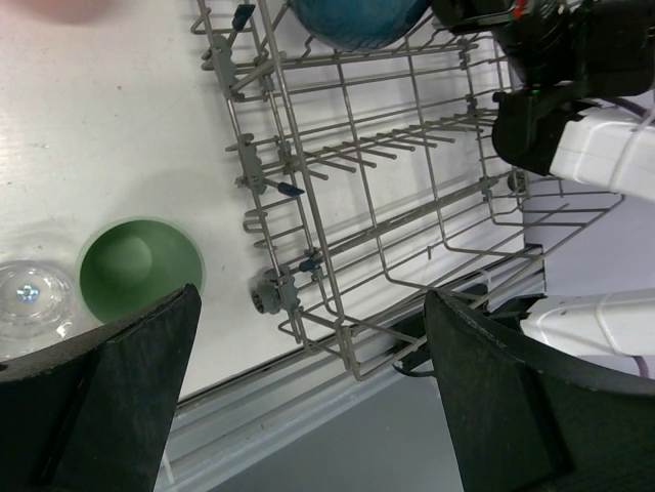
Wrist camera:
Ignoring left-right and up-down, how far ahead of the fingers along the tool axis is the pale green cup at [138, 269]? A rough figure will do.
5 inches
Left or right of the claw is the pale green cup at [138, 269]?
left
